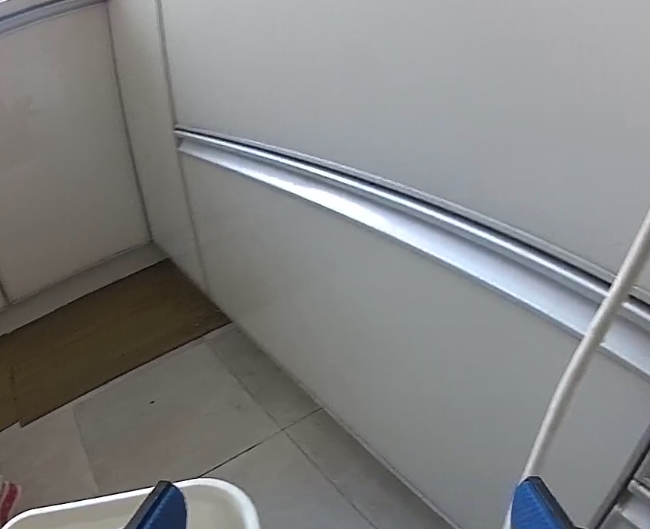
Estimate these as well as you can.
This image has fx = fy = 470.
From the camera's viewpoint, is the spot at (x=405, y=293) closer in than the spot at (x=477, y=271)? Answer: no
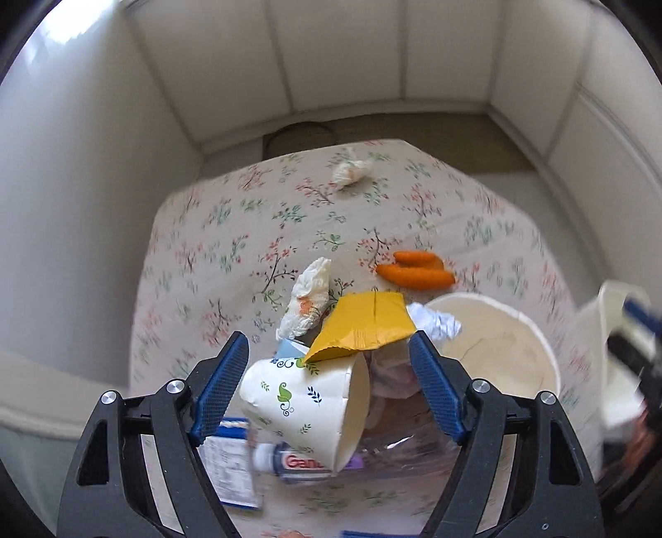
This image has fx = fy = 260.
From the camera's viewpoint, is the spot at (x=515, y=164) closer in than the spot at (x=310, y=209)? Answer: no
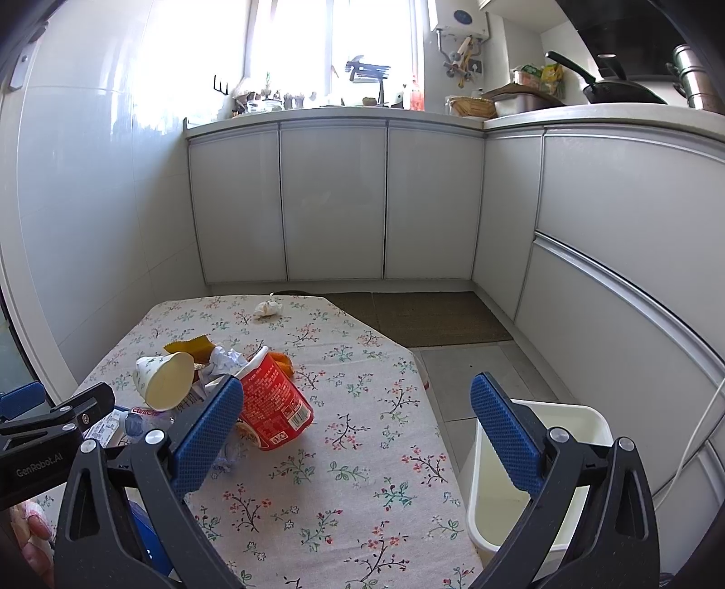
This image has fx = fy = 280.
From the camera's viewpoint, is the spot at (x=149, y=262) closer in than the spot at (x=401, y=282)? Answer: yes
